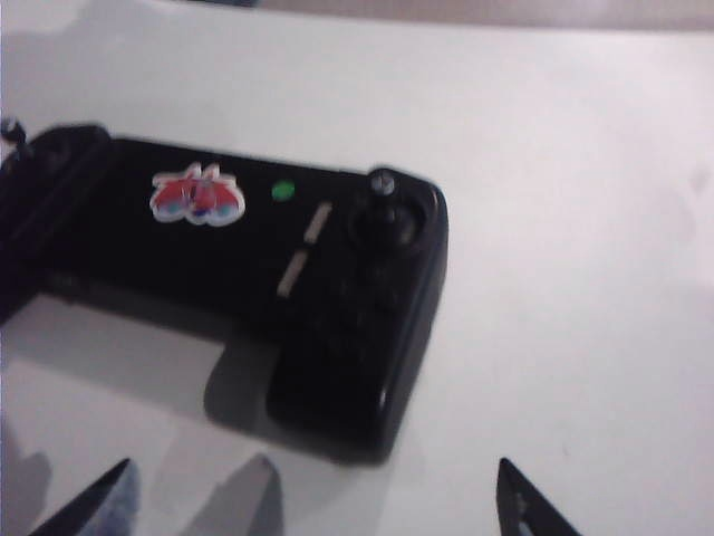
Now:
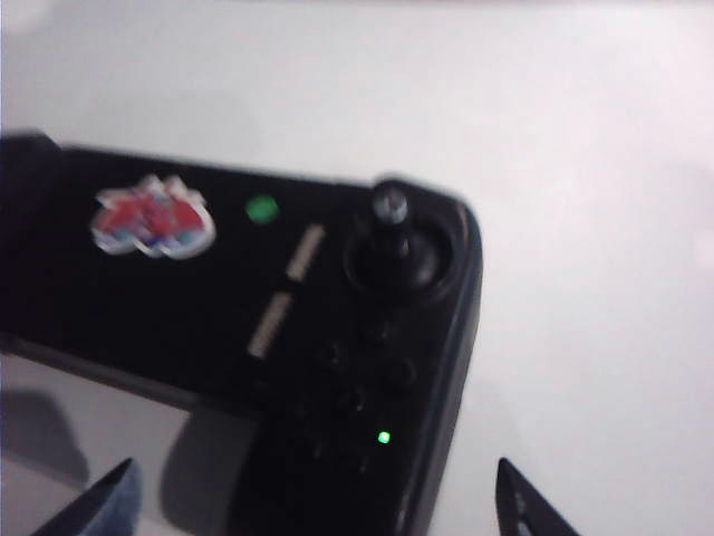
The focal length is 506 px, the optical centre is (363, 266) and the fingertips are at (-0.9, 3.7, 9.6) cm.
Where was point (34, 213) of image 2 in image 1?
[99, 190]
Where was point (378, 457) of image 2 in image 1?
[370, 351]
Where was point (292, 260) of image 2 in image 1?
[308, 228]
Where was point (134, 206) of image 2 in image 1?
[182, 186]
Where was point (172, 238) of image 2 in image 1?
[212, 211]
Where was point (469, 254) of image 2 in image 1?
[436, 220]
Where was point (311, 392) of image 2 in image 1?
[324, 312]
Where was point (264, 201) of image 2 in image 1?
[285, 184]
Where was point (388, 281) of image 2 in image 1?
[380, 240]
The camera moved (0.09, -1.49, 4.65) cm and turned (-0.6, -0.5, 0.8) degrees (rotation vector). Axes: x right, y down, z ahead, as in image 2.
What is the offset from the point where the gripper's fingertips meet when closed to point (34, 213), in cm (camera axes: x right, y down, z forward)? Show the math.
Match in image 1: (99, 190)
Lens distortion: small
Without the rotation = (99, 190) rotated by (0.6, 0.5, -0.8) degrees = (103, 189)
Shift in x = 103 - 34 = 69 px
Pixels from centre = 103 - 363 = -260 px
Depth = (focal length × move right - pixels from centre × move ahead) / shift = (506 × 0.09 - (-260) × 4.65) / 69 = (45.54 - (-1209)) / 69 = 1254.54 / 69 = 18.2 cm
Right of the camera = (x - centre x) × depth / focal length = (34 - 363) × 18.2 / 506 = -11.8 cm
Down from the camera = (y - centre y) × depth / focal length = (213 - 266) × 18.2 / 506 = -1.9 cm
From the fingertips = (right, down, depth) - fingertips = (-11.8, -1.9, 18.2) - (-0.9, 3.7, 9.6) = (-10.9, -5.6, 8.6) cm
Would the fingertips close on that exact spot? no
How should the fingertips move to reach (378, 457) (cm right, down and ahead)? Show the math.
Match in image 1: (370, 351)
Lens distortion: small
Without the rotation = (370, 351) rotated by (0.6, 0.5, -0.8) degrees = (376, 345)
Shift in y = 345 - 457 = -112 px
Pixels from centre = 345 - 266 = 79 px
Depth = (focal length × move down - pixels from centre × move ahead) / shift = (506 × (-1.49) - 79 × 4.65) / (-112) = (-753.94 - 367.35) / (-112) = -1121.29 / (-112) = 10.0 cm
Right of the camera = (x - centre x) × depth / focal length = (378 - 363) × 10.0 / 506 = 0.3 cm
Down from the camera = (y - centre y) × depth / focal length = (457 - 266) × 10.0 / 506 = 3.8 cm
From the fingertips = (right, down, depth) - fingertips = (0.3, 3.8, 10.0) - (-0.9, 3.7, 9.6) = (1.2, 0.1, 0.4) cm
Would the fingertips close on that exact spot? yes
